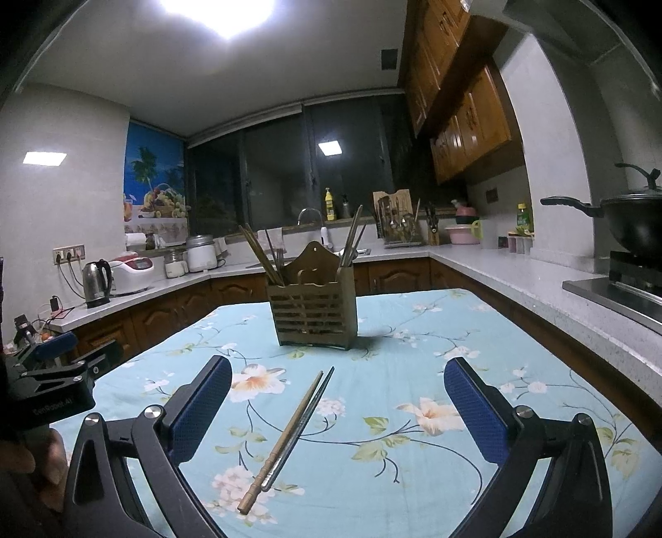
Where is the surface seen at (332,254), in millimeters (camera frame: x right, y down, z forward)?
(-9, -55, 472)

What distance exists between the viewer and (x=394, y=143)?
1929 mm

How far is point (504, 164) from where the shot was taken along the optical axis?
1036mm

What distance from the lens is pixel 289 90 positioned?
1731mm

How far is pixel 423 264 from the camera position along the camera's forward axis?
139.8 centimetres

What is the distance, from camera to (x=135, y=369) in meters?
0.364

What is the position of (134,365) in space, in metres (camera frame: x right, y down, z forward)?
(-0.415, 0.167, 0.380)

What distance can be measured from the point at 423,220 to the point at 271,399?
178.4cm

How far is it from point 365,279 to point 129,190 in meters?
2.005

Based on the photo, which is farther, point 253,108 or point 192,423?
point 253,108

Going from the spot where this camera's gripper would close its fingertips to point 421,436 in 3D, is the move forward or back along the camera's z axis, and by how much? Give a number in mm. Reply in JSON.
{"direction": "forward", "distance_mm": 74}

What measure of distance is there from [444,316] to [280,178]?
6.841ft

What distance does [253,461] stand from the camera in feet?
0.621

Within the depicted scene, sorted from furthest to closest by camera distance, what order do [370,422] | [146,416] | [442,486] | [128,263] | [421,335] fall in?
[128,263] → [421,335] → [370,422] → [442,486] → [146,416]

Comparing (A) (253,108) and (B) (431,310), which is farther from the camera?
(A) (253,108)

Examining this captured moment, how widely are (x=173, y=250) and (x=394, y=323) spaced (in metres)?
1.925

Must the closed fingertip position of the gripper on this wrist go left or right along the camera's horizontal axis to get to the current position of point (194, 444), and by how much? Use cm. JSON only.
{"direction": "left", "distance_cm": 5.0}

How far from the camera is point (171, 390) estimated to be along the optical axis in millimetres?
308

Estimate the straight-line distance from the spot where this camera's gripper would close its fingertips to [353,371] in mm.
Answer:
241

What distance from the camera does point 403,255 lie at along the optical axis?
1409 millimetres

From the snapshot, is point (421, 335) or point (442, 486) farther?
point (421, 335)

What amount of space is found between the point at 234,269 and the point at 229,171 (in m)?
1.176

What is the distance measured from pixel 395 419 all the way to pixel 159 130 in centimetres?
283.5

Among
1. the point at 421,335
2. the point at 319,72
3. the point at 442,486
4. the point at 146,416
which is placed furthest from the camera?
the point at 319,72

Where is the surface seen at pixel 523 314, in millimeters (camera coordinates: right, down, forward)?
(377, 62, 412)

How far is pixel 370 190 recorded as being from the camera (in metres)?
2.016

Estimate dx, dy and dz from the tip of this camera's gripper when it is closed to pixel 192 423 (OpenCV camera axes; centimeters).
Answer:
(-5.0, 1.1, -6.2)
